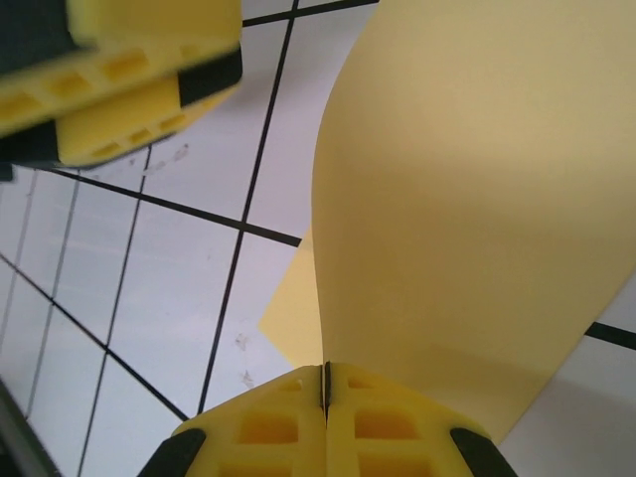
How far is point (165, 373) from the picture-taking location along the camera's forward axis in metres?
0.21

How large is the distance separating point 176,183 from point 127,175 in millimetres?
58

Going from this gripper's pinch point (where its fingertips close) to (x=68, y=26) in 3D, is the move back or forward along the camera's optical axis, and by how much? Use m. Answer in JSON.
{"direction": "back", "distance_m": 0.029}

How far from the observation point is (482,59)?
0.12 metres

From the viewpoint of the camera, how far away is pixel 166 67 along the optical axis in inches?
3.54

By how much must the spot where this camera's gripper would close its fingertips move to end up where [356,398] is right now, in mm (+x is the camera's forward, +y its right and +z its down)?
(-20, 5, -5)

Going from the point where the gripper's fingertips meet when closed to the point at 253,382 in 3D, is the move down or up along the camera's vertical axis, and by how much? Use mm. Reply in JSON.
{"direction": "down", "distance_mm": 25}

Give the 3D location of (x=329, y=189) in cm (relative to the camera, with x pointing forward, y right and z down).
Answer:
(15.4, 0.5, -2.1)

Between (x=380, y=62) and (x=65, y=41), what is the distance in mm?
110

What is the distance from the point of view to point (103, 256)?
0.27 m

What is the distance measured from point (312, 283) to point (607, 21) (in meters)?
0.12

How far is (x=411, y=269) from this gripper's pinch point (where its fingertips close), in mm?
53

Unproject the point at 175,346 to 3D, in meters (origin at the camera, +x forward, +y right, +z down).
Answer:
(0.205, -0.075, 0.054)

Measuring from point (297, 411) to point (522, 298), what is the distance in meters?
0.07

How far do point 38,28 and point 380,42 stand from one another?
0.12 meters

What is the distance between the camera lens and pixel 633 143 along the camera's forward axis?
0.323 ft

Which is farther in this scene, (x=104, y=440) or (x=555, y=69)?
(x=104, y=440)

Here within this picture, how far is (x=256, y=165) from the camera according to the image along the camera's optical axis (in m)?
0.18

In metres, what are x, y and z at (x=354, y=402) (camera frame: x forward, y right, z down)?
(0.071, 0.007, 0.029)

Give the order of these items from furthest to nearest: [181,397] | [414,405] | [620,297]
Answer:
1. [181,397]
2. [620,297]
3. [414,405]

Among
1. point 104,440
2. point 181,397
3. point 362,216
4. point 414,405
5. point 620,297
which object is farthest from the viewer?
point 104,440

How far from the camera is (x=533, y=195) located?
11.0cm

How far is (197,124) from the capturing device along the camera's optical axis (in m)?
0.21

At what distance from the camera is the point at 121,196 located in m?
0.26

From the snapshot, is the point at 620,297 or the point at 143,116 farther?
the point at 143,116

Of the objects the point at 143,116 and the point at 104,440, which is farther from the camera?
the point at 104,440
